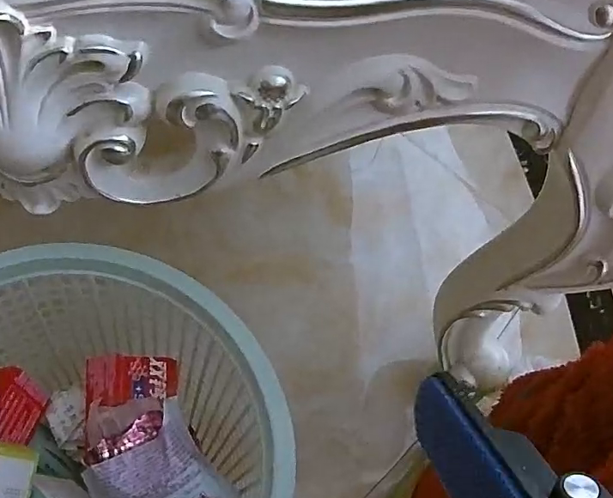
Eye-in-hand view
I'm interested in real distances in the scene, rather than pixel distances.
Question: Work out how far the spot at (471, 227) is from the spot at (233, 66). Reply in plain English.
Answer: Measured in 3D, the distance from the spot at (471, 227) to the spot at (233, 66) is 53.4 cm.

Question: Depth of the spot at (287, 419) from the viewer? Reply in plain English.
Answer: The range from the camera to the spot at (287, 419) is 26.3 cm.

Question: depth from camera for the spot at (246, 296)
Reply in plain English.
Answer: The spot at (246, 296) sits 56.5 cm from the camera.

